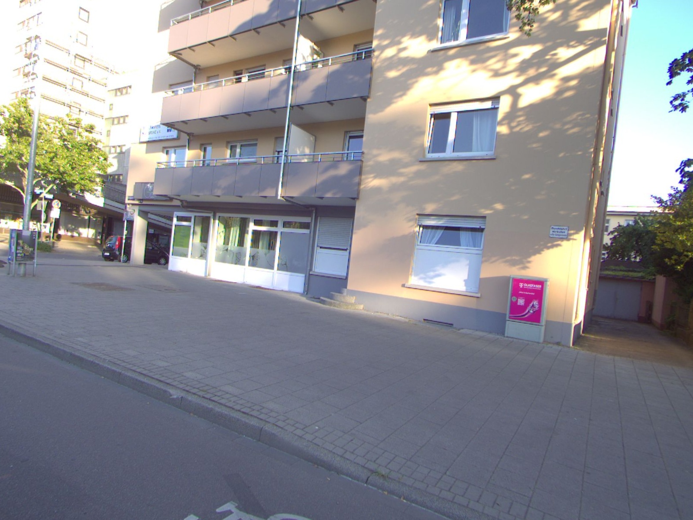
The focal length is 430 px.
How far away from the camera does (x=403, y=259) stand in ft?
37.3

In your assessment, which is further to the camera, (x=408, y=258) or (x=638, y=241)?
(x=638, y=241)

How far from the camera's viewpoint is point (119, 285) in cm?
1199

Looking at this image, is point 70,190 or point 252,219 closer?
point 252,219

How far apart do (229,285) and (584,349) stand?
1102 cm

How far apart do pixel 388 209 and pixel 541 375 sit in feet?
20.0

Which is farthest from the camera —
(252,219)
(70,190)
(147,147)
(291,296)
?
(70,190)

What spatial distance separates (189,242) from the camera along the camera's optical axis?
18552 millimetres

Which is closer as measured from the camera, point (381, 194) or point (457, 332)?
point (457, 332)

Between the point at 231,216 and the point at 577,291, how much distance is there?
12476mm

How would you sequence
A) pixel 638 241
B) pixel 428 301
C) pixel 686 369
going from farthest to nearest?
1. pixel 638 241
2. pixel 428 301
3. pixel 686 369

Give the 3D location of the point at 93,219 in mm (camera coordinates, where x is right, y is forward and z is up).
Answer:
(-28747, 47372, 4489)

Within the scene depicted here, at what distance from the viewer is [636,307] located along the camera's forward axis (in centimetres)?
2533

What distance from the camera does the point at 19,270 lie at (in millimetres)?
11523

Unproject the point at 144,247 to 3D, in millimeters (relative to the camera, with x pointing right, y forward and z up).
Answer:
(-10047, 20811, 597)

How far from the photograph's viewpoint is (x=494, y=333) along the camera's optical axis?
1004cm

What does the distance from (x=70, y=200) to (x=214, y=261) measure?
27401 mm

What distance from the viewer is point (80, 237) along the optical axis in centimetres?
4660

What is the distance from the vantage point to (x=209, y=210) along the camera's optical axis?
1772 centimetres

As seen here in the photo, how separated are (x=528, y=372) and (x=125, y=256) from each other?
2292cm

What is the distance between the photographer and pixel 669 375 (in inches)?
296

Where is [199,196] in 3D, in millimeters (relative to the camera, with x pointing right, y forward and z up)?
(-5438, 15555, 2269)

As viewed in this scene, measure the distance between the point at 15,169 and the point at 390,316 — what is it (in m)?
31.2
